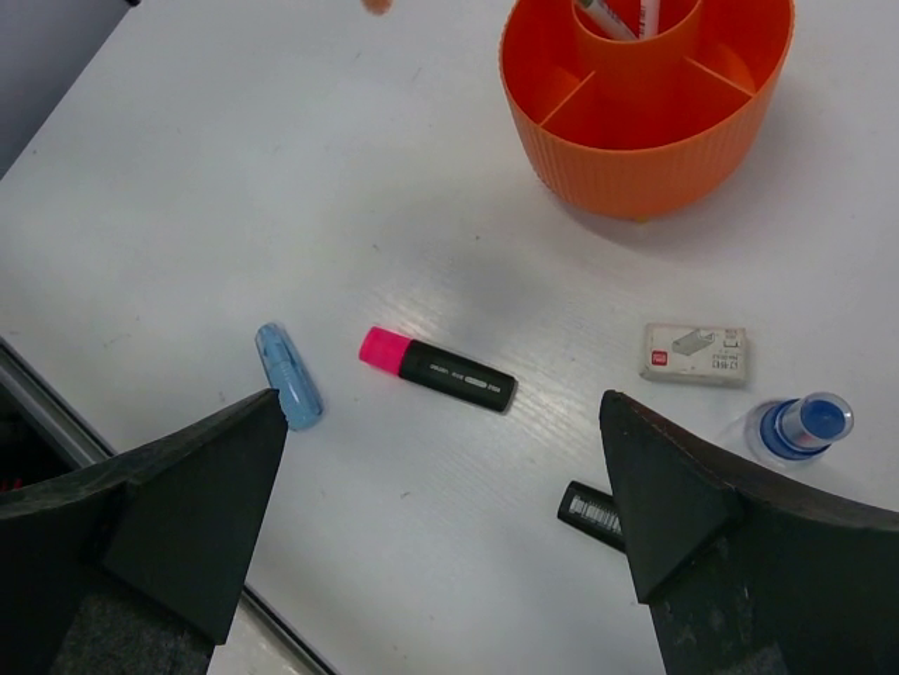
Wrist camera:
(1) hmm, the pink highlighter... left of my hand or right? Use a full sentence.
Solution: To reach the pink highlighter, the hand has to go left.
(2) How far in front of the end effector tip, along its axis, is the orange tub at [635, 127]? Use a full sentence.
Solution: Ignoring sideways offset, the orange tub is ahead of the fingertips along the tool axis by 211 millimetres.
(3) how far is the orange tub off the gripper centerline, left or right? Use a full sentence.
Solution: The off-center distance of the orange tub from the gripper centerline is 104 millimetres to the right.
(4) Is the pink cap right of the gripper or left of it? Use a full sentence.
Solution: In this image, the pink cap sits on the gripper's left.
